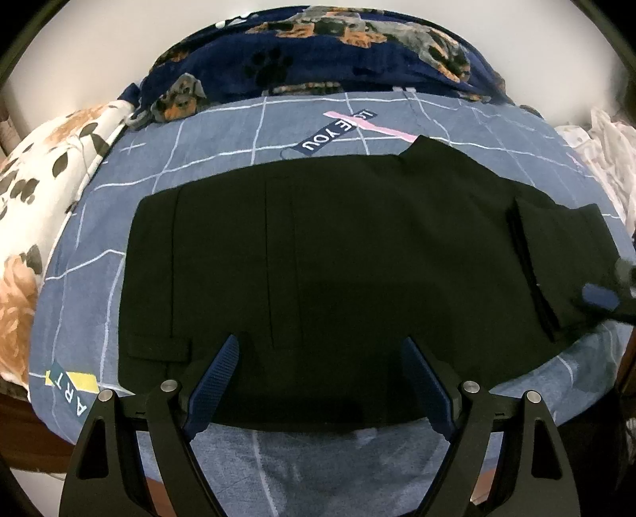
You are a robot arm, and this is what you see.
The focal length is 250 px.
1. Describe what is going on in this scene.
A dark, partly folded garment lies across a blue sheet printed with white lines and some lettering. Two black gripper fingers with blue pads reach in from the bottom, and part of another gripper shows at the right edge. Behind the garment is a bunched navy fabric with a printed pattern, and a floral cloth is on the left.
2. Out of the blue grid-patterned bedsheet at column 218, row 131 and the black pants at column 318, row 259, which one is the farther away? Answer in JSON.
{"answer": "blue grid-patterned bedsheet"}
3. Which of point column 189, row 315 or point column 177, row 178 is the shorter distance from the camera? Answer in JSON.
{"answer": "point column 189, row 315"}
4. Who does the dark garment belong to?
The photo doesn't show who owns it, so I can't tell.
5. How do point column 117, row 282 and point column 406, row 428 compare, which is closer to the camera? Answer in JSON.
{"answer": "point column 406, row 428"}
